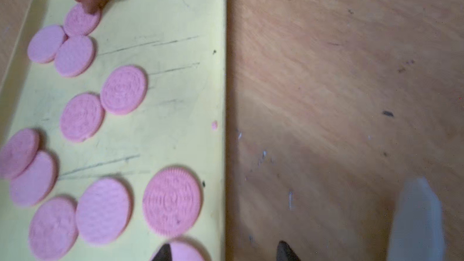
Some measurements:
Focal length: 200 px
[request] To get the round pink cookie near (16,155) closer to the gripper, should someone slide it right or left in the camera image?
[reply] right
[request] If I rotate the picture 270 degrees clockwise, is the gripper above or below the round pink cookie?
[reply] above
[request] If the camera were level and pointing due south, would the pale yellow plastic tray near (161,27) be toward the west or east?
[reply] east
